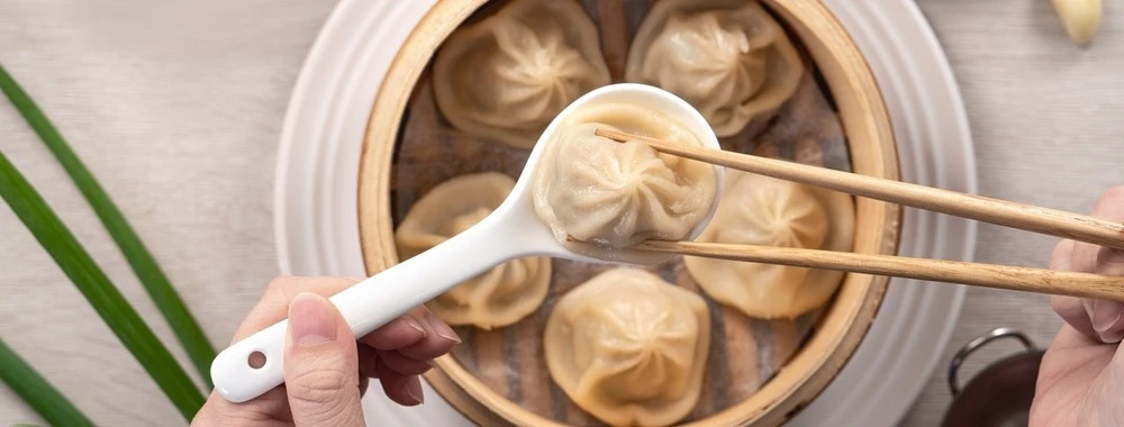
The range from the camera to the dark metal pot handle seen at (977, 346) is 45.1 centimeters.
